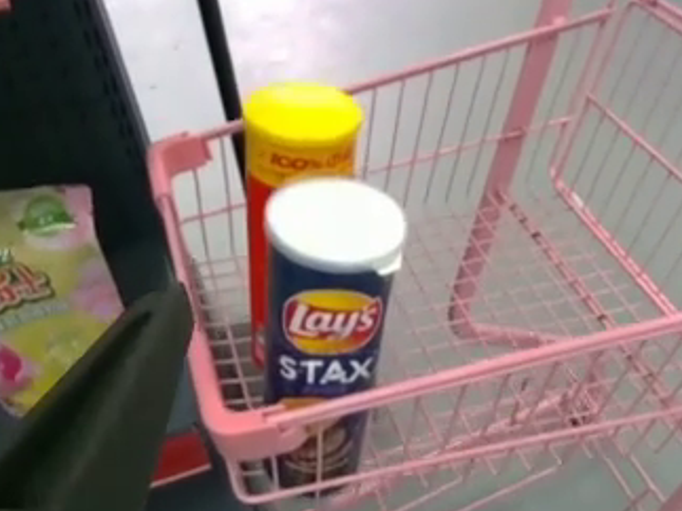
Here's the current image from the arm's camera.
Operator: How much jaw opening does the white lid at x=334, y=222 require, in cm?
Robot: The white lid at x=334, y=222: about 6.4cm.
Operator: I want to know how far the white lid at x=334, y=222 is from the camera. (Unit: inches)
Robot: It's 12.3in away.
